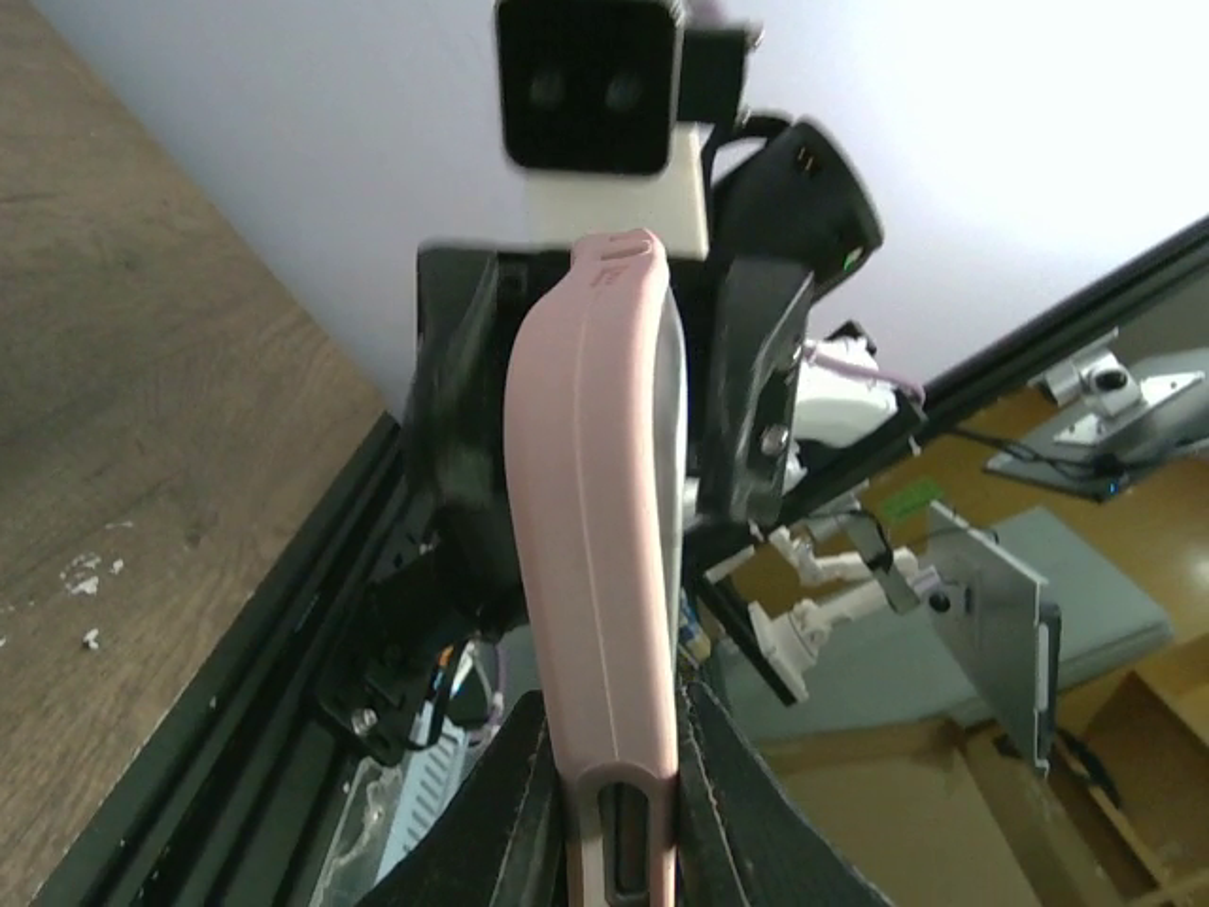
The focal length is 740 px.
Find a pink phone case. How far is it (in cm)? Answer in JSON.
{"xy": [580, 369], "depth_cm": 6.2}
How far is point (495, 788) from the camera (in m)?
0.066
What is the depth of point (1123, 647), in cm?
268.6
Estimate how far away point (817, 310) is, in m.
0.721
